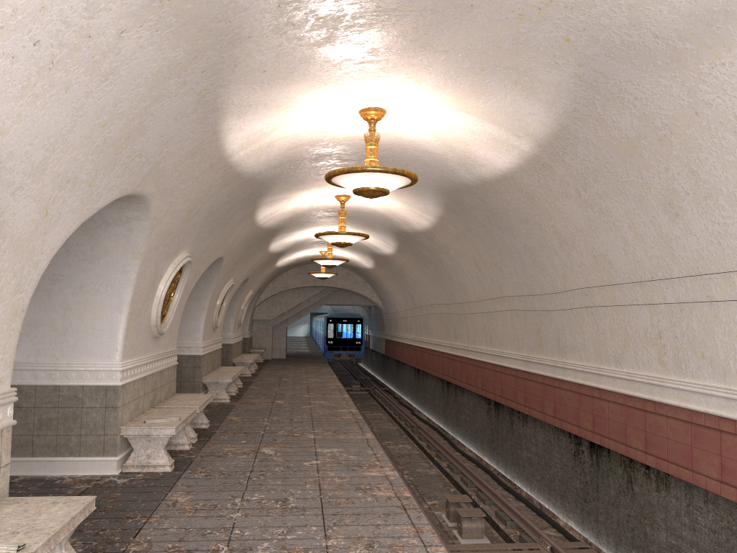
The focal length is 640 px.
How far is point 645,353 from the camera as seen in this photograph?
663cm

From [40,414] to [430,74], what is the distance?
5.47 m

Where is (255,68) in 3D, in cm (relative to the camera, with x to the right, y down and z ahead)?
(-91, -166, 511)

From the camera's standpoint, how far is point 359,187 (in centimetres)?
674

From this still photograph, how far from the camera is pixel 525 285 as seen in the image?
962 centimetres

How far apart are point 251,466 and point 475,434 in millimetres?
6965

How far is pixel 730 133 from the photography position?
437 centimetres

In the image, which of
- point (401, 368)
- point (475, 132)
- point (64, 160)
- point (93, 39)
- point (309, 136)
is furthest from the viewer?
point (401, 368)

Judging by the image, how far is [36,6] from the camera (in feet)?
9.48

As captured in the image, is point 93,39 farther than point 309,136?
No

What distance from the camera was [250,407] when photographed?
12425mm

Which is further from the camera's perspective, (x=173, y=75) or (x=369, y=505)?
(x=369, y=505)

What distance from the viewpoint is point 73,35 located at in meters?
3.27

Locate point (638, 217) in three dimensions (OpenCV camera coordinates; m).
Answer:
(2.54, -0.55, 6.00)

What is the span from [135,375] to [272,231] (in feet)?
21.0

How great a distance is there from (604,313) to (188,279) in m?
6.13

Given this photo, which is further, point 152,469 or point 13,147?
point 152,469

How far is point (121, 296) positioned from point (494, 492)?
19.9 ft

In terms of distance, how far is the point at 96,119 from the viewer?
411 cm

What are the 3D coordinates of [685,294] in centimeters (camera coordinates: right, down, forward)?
(288, 17, 579)

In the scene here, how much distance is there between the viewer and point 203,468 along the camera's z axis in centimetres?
739

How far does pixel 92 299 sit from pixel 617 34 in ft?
19.0

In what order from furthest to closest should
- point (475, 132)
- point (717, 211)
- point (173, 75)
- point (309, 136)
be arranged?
point (309, 136), point (475, 132), point (717, 211), point (173, 75)
